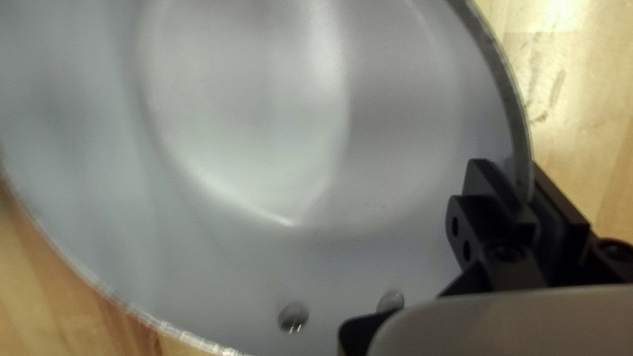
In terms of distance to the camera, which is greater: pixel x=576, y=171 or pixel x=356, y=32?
pixel x=576, y=171
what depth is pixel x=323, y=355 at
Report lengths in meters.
0.19 m
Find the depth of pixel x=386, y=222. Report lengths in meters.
0.21 m
